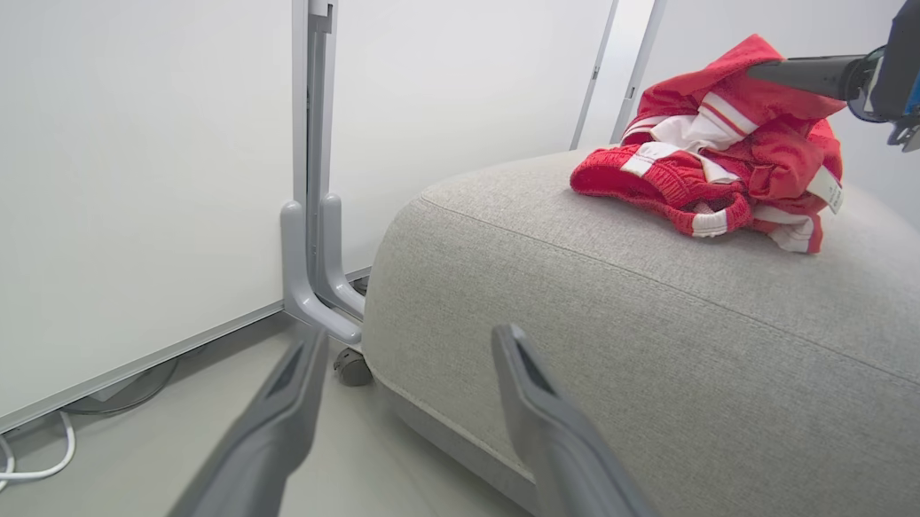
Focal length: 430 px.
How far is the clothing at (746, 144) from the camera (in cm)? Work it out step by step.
True span ≈ 17.2 cm
Opposite edges: (640, 103), (839, 180)
Apparent span = sqrt((839 - 640)^2 + (180 - 103)^2) = 213 px
Depth = focal length * true span / apparent span = 430 * 17.2 / 213 = 34.7 cm
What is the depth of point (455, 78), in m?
0.831
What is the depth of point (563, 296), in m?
0.346
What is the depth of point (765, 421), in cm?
27.4
